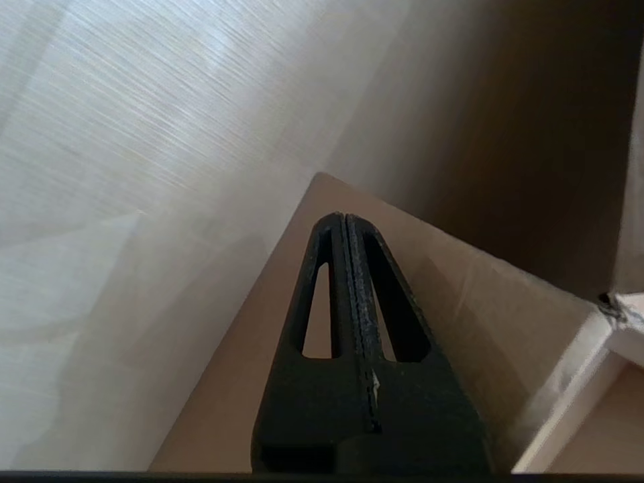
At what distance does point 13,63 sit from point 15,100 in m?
0.013

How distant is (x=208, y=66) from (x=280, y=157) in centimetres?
5.3

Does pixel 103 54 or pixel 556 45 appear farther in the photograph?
pixel 556 45

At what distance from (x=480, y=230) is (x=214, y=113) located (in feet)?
0.678

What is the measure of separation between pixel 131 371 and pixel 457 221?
0.725ft

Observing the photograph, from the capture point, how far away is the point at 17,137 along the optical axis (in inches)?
6.37

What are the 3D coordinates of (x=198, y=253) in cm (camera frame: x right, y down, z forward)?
(-6.2, 0.6, 21.3)

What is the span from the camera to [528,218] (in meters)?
0.336

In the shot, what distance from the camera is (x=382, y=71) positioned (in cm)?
23.1

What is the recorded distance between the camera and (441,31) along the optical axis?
24.1 cm

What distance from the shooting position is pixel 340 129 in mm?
229

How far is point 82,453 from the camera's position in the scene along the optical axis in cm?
21.8

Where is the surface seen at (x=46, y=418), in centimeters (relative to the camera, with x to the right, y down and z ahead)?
(-13.3, 8.6, 20.2)

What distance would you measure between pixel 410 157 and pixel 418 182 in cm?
1.8

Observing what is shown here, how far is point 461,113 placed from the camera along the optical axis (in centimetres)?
26.9

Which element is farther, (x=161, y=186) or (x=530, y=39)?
(x=530, y=39)

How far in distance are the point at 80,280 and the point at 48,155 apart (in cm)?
5.6

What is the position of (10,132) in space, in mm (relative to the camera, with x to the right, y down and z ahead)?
(-119, -42, 160)

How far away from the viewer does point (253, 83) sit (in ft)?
0.653

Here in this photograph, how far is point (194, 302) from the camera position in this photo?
22.0 centimetres
